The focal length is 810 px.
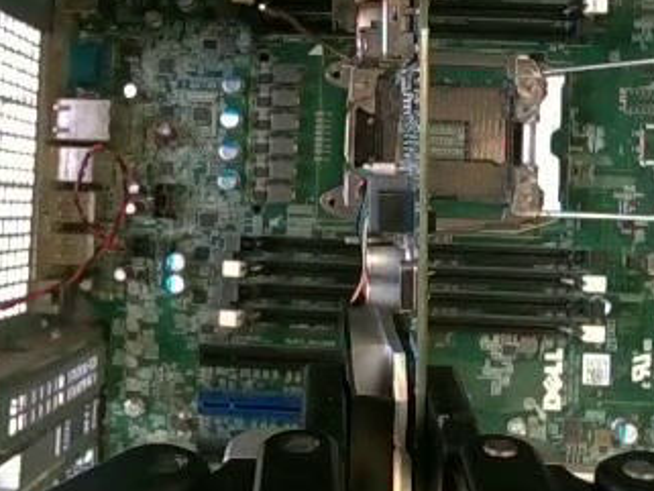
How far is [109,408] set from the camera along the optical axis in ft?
1.17

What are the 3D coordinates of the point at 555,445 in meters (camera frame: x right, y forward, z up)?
(0.095, 0.342, -0.083)

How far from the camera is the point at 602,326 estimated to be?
12.90 inches

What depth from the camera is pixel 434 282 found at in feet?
1.11

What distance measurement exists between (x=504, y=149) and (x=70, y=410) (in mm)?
203

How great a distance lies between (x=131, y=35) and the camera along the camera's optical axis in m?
0.35

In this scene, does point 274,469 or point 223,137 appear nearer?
point 274,469

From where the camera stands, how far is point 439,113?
339mm

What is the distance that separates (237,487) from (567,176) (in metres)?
0.26

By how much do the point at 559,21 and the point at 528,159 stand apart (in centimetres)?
6.1

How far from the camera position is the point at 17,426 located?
263 mm

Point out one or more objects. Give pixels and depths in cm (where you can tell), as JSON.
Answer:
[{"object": "CPU socket", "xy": [485, 139], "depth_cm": 33.8}, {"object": "gpu", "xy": [388, 147]}]

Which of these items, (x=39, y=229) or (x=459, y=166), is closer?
(x=39, y=229)

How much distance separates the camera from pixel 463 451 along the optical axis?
0.378 ft

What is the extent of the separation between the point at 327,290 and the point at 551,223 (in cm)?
9.8

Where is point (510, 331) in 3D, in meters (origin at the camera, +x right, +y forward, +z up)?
(0.077, 0.340, -0.035)

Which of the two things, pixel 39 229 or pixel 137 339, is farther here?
pixel 137 339

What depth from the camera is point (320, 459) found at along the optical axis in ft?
0.36
